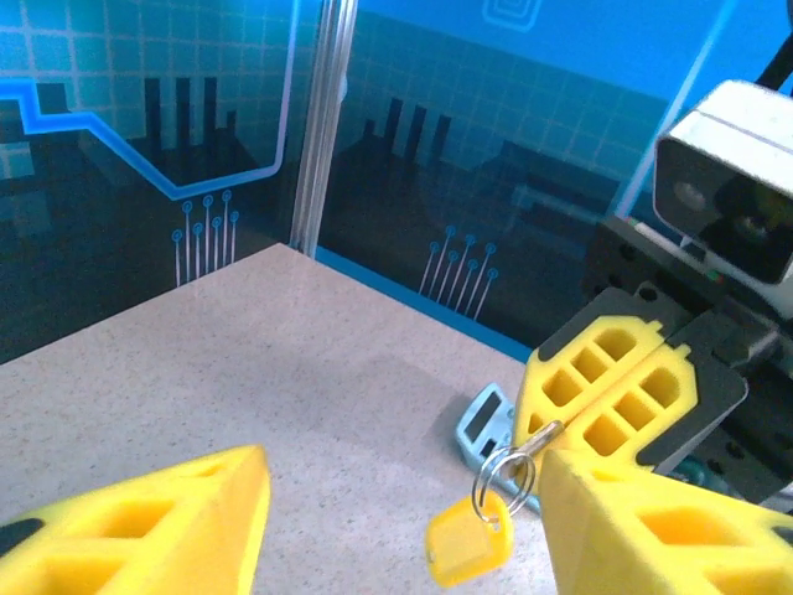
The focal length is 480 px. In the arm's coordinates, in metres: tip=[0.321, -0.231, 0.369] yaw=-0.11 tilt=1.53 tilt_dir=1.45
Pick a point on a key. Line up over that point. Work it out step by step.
Key: pixel (540, 438)
Spot straight below the gripper: below the image
Gap right in the image ≈ 0.050 m
Gap up in the image ≈ 0.045 m
Image right, in the arm's axes = (cos(yaw), sin(yaw)) = (cos(-0.11), sin(-0.11)) = (0.994, -0.110)
Image up, in the arm's axes = (-sin(yaw), cos(yaw)) = (0.110, 0.994)
Move = gap right × image right + gap up × image up = 0.050 × (0.994, -0.110) + 0.045 × (0.110, 0.994) = (0.055, 0.039) m
New position = tip + move = (0.321, -0.231) + (0.055, 0.039) = (0.376, -0.192) m
Distance to move = √(0.055² + 0.039²) = 0.067 m
Lined up before moving (within 0.02 m)? 0.067 ≥ 0.02, so no
